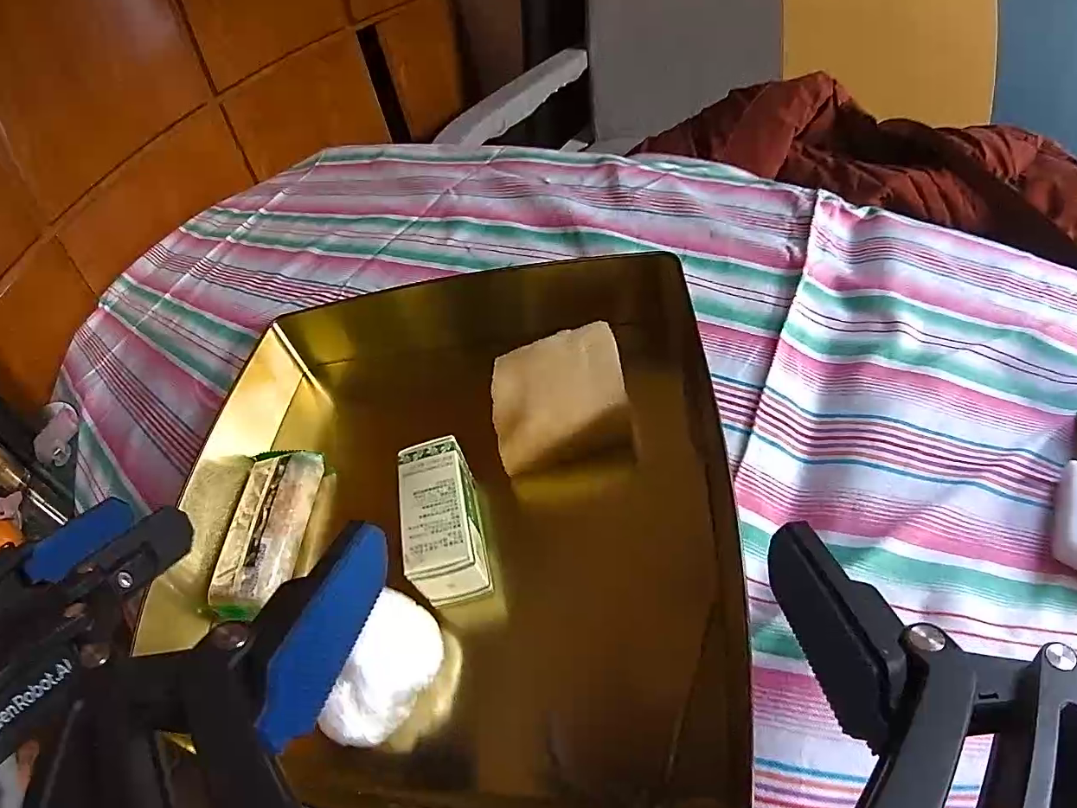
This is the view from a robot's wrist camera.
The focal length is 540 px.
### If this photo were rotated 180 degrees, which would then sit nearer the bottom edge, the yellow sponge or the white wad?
The yellow sponge

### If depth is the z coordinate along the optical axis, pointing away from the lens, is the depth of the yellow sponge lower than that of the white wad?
No

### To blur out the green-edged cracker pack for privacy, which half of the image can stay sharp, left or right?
Right

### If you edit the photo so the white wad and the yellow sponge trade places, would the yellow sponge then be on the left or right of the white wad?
Left

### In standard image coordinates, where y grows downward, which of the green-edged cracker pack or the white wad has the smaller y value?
The green-edged cracker pack

